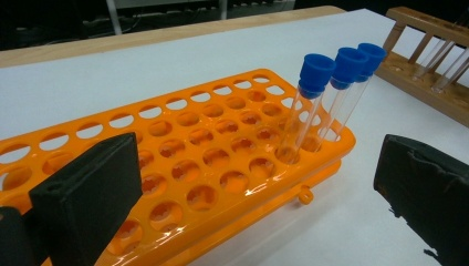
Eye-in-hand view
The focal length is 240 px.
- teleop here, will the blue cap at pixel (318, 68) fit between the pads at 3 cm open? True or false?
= true
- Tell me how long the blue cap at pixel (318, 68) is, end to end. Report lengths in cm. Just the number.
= 2.2
